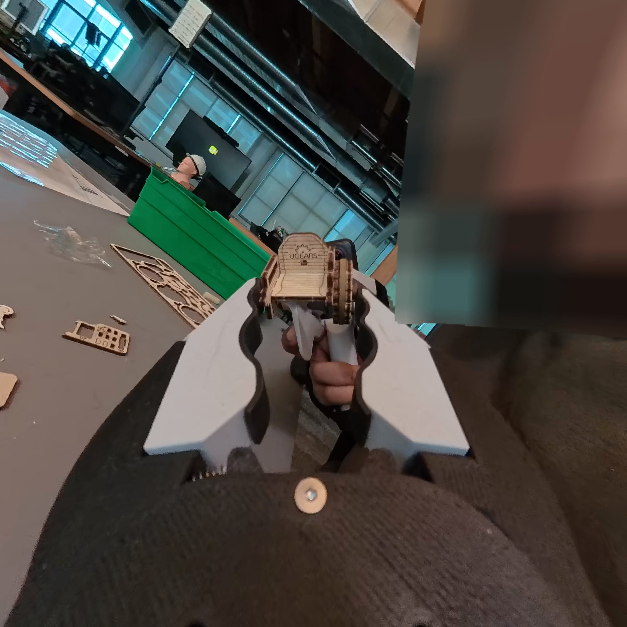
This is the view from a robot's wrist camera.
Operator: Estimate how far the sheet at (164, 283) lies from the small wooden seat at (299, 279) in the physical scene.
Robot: Estimated: 28.7 cm.
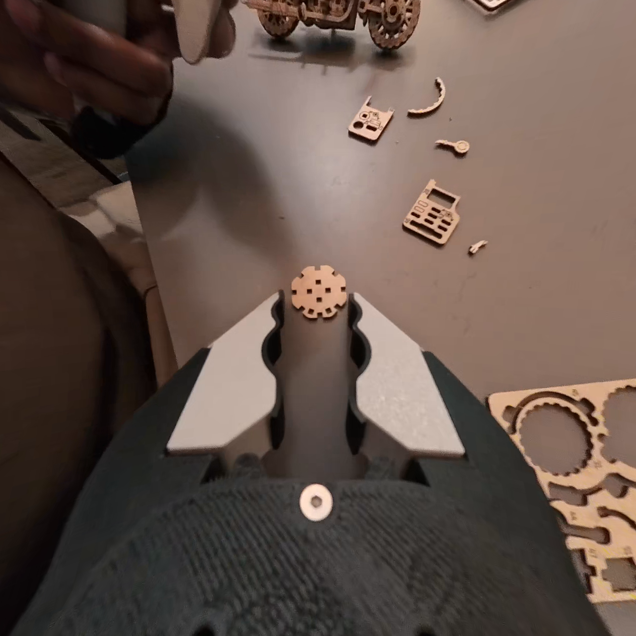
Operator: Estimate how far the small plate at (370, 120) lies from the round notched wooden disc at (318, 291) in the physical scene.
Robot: Estimated: 12.8 cm.
